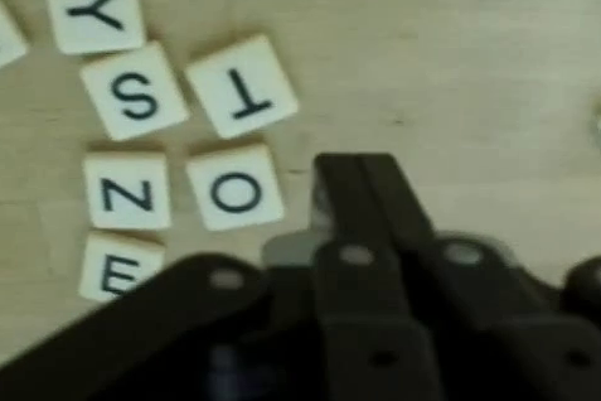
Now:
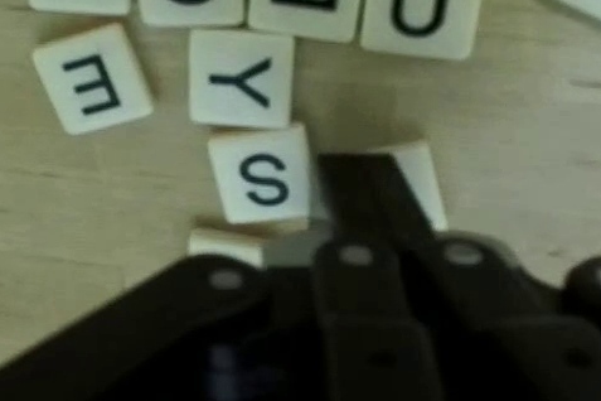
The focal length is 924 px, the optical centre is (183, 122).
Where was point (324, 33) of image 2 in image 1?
out of view
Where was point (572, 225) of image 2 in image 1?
[406, 94]
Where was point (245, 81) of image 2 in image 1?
[98, 10]
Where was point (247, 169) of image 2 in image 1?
[118, 89]
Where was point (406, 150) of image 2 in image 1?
[249, 47]
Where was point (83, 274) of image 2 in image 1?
out of view
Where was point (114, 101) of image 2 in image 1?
out of view
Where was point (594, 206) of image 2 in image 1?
[417, 72]
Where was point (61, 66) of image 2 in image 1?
out of view
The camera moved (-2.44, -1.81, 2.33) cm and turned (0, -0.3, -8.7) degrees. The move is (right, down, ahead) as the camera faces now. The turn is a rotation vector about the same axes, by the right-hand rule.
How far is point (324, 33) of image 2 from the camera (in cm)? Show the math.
Match in image 1: out of view, so can't triangulate
Estimated depth: about 16.1 cm
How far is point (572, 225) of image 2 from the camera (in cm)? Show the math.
Match in image 1: (406, 94)
Lens distortion: small
Without the rotation = (406, 94) rotated by (0, 0.3, 8.7) degrees = (413, 128)
Shift in x = 413 - 572 = -159 px
Pixels from centre = 413 - 183 = 230 px
Depth = (focal length * move right - pixels from centre * move ahead) / shift = (924 * (-2.44) - 230 * 2.33) / (-159) = (-2254.56 - 535.9) / (-159) = -2790.46 / (-159) = 17.6 cm
